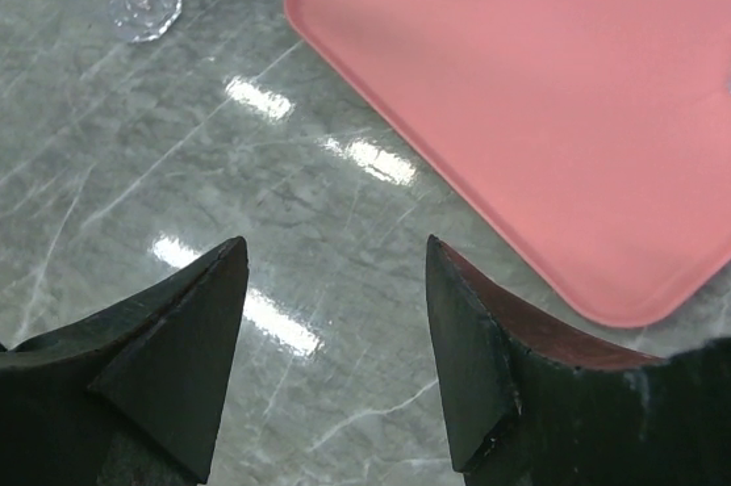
side offset from the jaws to the pink tray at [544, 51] (mm; count right as positive) = 119
fingertip approach distance the pink tray (mm) = 180
